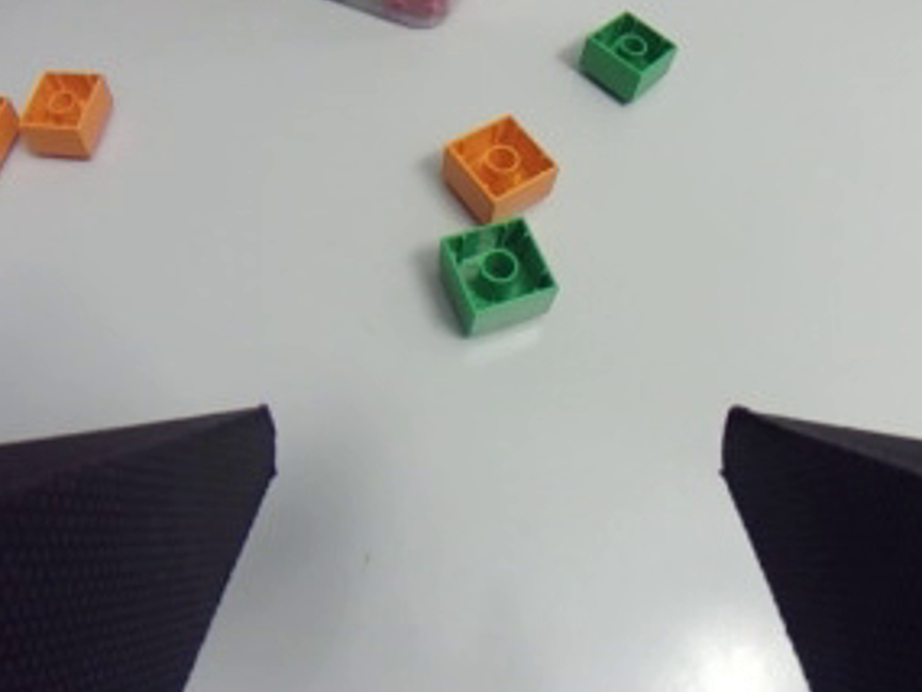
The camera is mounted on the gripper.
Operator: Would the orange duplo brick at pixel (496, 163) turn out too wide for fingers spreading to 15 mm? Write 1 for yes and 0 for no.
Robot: 1
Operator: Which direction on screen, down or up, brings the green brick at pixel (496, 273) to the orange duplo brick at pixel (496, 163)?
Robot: up
